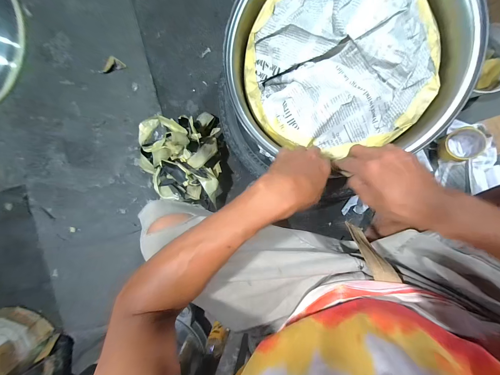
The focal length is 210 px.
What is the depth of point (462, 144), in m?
0.560
